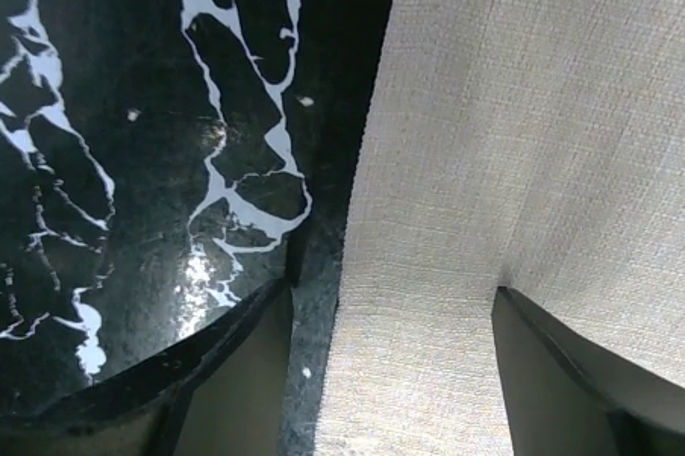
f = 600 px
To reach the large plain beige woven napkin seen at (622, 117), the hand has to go right.
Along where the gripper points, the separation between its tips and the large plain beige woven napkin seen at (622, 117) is 16 millimeters.
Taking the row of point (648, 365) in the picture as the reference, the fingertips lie above it.
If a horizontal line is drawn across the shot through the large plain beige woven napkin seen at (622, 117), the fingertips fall below it.
